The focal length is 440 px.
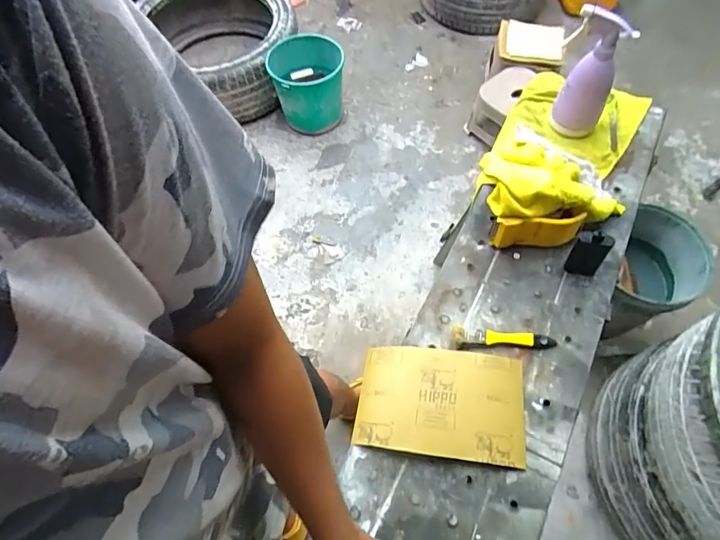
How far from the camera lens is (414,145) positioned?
5.500ft

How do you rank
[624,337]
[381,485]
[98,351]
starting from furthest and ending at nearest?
[624,337] > [381,485] > [98,351]

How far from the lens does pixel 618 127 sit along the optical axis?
0.795 m

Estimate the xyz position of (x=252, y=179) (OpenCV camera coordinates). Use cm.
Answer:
(-6.6, -5.5, 27.0)

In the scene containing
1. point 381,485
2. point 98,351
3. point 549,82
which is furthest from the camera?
point 549,82

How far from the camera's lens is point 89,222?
16.2 centimetres

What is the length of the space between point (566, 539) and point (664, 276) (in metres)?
0.748

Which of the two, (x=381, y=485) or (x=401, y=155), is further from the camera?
(x=401, y=155)

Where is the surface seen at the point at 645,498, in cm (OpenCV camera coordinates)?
(61.7, 49.2, 92.7)

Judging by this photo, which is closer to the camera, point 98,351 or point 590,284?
point 98,351

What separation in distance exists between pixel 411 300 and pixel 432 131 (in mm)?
719

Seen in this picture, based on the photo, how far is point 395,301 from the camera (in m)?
1.386

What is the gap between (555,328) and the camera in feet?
2.046

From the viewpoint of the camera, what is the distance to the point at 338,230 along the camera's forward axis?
4.993ft

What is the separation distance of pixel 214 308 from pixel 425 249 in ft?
4.098

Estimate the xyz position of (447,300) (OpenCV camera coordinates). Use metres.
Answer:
(0.134, 0.046, 0.663)

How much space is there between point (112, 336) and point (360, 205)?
141.4 cm

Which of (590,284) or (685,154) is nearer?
(590,284)

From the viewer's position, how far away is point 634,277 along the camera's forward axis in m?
1.253

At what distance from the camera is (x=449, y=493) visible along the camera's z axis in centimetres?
54.0

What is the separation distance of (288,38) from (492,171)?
4.131 feet

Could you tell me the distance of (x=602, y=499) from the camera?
1.112 meters

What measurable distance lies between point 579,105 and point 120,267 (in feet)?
2.681
